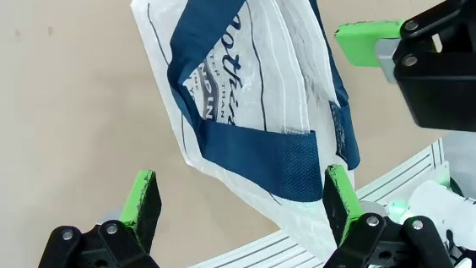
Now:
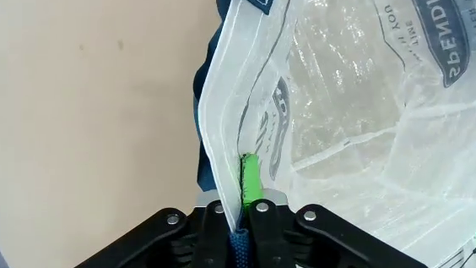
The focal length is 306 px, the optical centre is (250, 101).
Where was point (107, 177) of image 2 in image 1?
[36, 150]
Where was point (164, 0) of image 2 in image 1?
out of view
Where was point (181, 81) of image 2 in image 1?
[102, 61]
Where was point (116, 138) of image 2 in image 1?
[45, 113]
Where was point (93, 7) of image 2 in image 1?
out of view
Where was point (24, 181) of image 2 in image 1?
out of view
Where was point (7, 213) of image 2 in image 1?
out of view
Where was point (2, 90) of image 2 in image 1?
out of view
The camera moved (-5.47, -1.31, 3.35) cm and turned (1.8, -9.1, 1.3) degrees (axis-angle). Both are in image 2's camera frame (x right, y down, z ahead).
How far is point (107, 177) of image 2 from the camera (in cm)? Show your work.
In image 1: (36, 150)
Lens distortion: too large to triangulate
Depth ≈ 37.8 cm
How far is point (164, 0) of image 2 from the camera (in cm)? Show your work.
In image 1: out of view, so can't triangulate
Depth ≈ 37.9 cm
